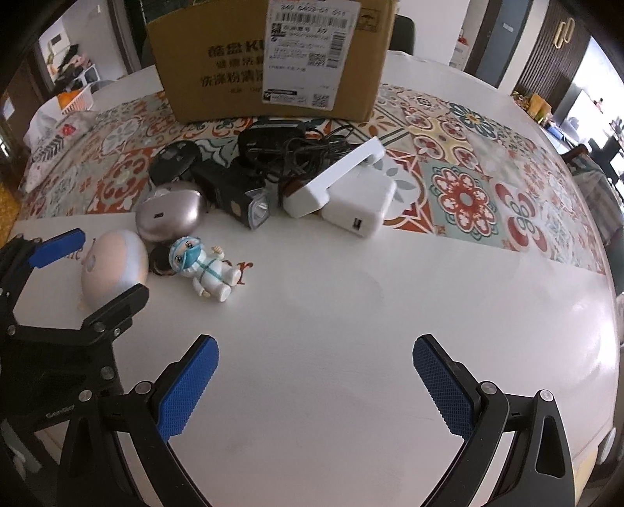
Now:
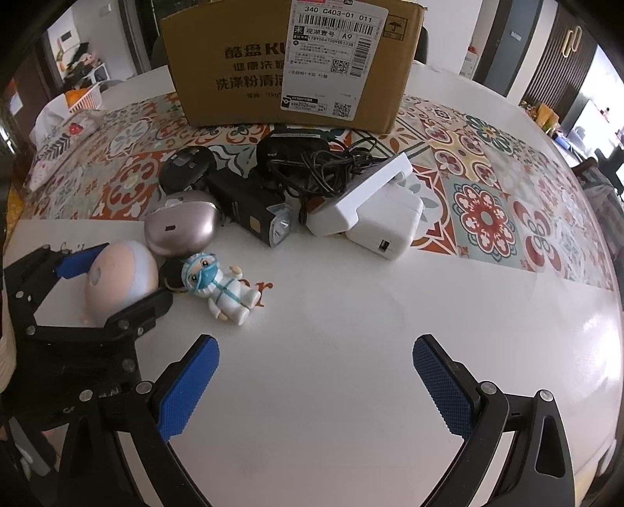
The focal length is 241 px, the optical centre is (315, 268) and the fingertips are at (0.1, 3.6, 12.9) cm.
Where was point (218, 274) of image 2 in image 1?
[201, 254]
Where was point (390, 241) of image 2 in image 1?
[362, 220]
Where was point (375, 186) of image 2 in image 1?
[345, 168]
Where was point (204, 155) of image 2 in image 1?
[190, 149]
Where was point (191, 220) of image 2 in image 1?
[177, 207]
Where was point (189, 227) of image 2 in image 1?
[176, 214]
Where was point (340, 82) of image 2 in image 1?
[318, 75]
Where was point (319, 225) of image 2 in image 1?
[295, 207]
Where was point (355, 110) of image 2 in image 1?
[333, 100]
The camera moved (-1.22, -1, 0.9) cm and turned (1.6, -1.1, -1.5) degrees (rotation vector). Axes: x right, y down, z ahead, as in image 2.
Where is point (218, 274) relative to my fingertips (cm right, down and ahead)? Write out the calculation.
Match in image 1: (201, 254)
Lens distortion: too large to triangulate
Depth ≈ 13.1 cm
Right of the camera ≈ -5.6 cm
Down from the camera ≈ 0.3 cm
From the fingertips = (right, down, depth) - fingertips = (-5.6, 0.3, 13.1) - (0.1, 3.6, 12.9) = (-5.7, -3.3, 0.2) cm
Between the fingers? no
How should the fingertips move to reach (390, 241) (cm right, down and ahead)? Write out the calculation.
Match in image 1: (362, 220)
Lens distortion: small
With the camera's turn undone = (362, 220) rotated by (-1.6, 1.1, 1.5) degrees = (368, 228)
Parallax in x = 368 - 390 = -22 px
Pixels from centre = 368 - 315 = 53 px
Depth = (focal length * move right - pixels from centre * move ahead) / parallax = (241 * (-1.22) - 53 * 0.9) / (-22) = (-294.02 - 47.7) / (-22) = -341.72 / (-22) = 15.5 cm
Right of the camera ≈ 5.0 cm
Down from the camera ≈ -1.8 cm
From the fingertips = (right, down, depth) - fingertips = (5.0, -1.8, 15.5) - (0.1, 3.6, 12.9) = (4.9, -5.4, 2.6) cm
Between the fingers? no
